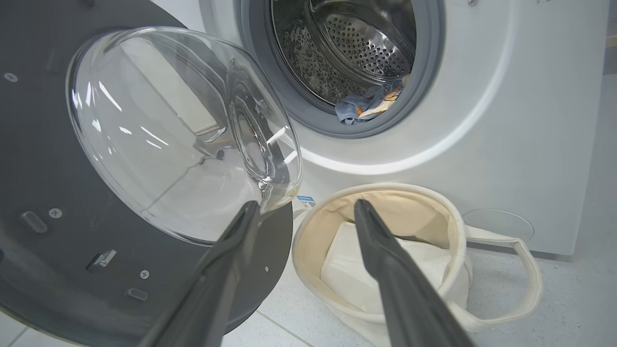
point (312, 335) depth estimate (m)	0.53
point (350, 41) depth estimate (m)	0.70
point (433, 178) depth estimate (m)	0.41
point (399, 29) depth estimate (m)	0.62
